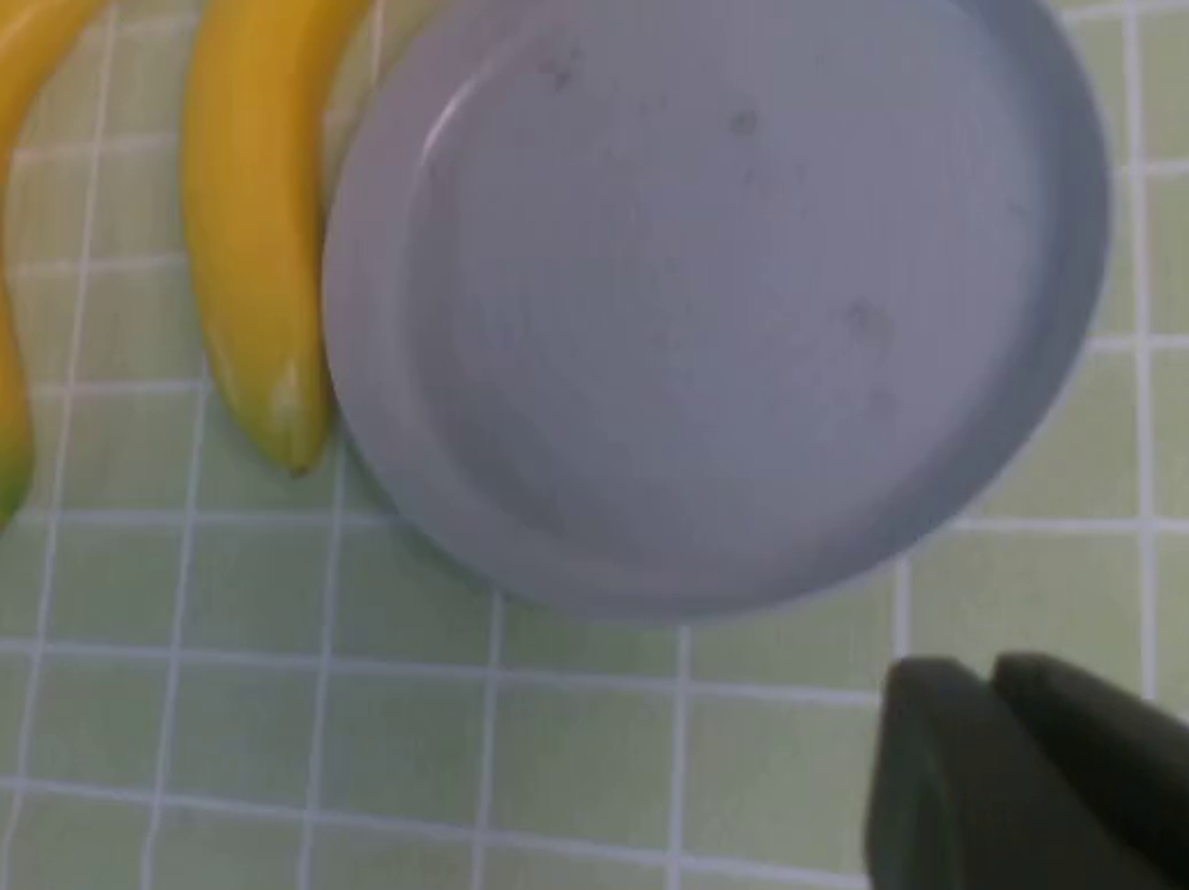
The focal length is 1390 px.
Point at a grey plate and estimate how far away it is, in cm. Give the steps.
Pixel: (714, 274)
Endpoints: (325, 273), (1105, 273)
Apparent size = 1105 - 325 = 780 px
Real size: about 19.1 cm
Depth = focal length * real size / apparent size = 1390 * 19.1 / 780 = 34.0 cm
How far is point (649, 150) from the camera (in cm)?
36.9
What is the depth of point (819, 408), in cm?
33.4
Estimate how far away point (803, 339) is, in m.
0.34
